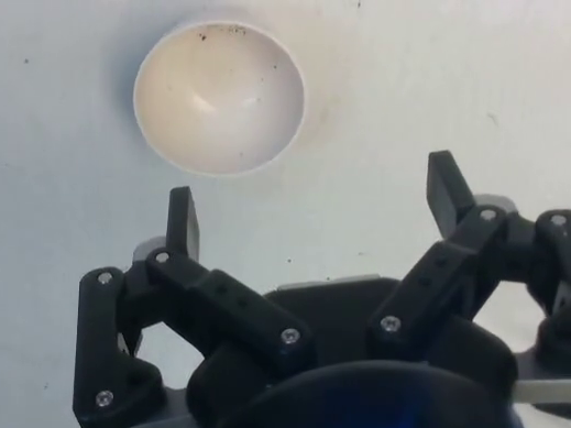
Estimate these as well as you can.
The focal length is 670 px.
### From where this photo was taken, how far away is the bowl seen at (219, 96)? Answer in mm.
503 mm

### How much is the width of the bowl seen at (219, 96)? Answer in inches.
4.6 in

